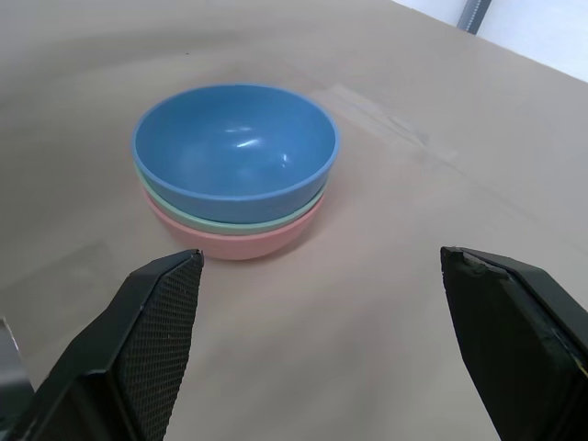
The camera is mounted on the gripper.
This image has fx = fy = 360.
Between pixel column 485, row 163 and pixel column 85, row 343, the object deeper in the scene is pixel column 485, row 163.
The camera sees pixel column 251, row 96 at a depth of 29 centimeters.
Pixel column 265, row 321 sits 24 centimeters from the camera.
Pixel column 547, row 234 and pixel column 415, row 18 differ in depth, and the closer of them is pixel column 547, row 234.
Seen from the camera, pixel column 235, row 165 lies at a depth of 30 centimeters.
